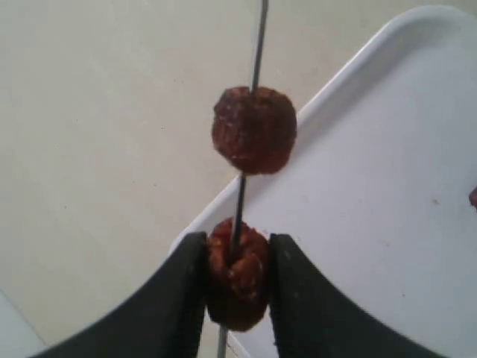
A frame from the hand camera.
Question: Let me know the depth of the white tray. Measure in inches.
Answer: 8.7

